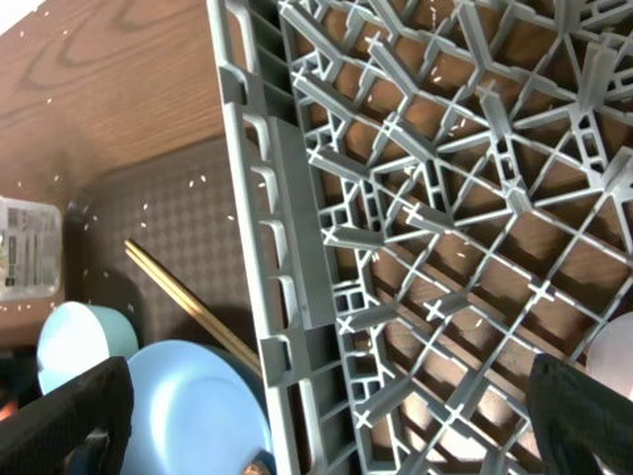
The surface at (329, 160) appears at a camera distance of 274 millimetres.
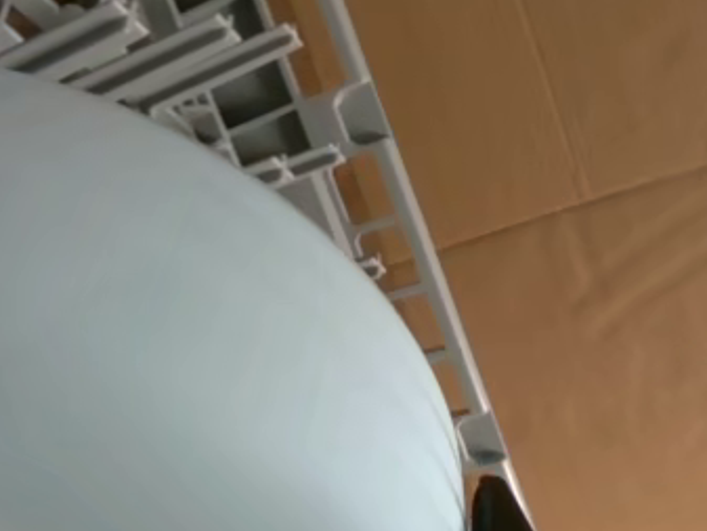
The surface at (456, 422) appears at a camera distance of 379 millimetres.
